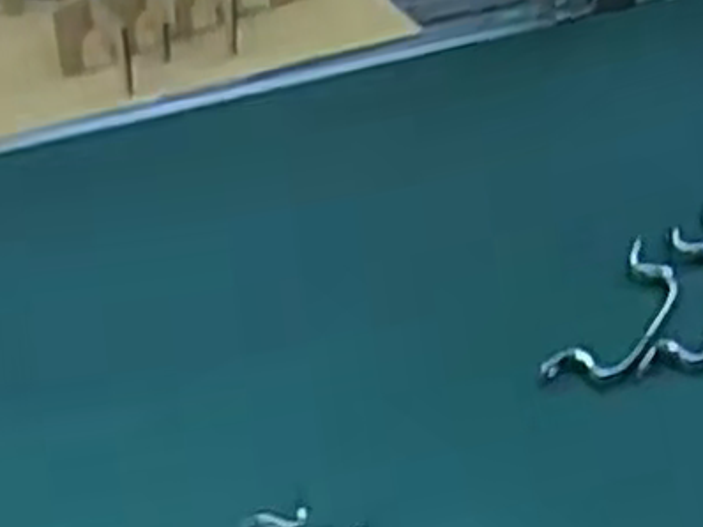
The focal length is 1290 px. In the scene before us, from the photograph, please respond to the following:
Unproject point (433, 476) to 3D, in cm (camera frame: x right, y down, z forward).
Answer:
(6.1, 15.7, 94.3)

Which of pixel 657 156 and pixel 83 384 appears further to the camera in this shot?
pixel 83 384

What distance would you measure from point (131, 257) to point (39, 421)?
0.144 meters

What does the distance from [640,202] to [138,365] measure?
400 millimetres

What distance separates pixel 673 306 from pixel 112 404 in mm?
459

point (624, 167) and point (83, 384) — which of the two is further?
point (83, 384)

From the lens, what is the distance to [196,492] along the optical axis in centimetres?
99.0

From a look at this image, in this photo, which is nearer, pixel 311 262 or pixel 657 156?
pixel 657 156

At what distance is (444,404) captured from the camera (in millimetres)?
943

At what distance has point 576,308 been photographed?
893 mm

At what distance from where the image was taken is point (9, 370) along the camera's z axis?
0.994 metres

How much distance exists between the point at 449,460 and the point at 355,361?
103mm

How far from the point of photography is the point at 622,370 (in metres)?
0.709

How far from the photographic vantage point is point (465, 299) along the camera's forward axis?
3.076ft

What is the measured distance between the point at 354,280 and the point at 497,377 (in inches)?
5.23

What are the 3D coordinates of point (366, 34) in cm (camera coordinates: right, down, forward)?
(1.2, -17.0, 97.5)

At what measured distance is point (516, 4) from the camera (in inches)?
40.11

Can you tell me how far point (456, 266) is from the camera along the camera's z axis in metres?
0.940

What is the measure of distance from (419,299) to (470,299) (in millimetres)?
41

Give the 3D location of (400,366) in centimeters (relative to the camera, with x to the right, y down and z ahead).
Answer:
(3.6, 7.7, 96.1)

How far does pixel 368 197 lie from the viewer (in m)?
0.968
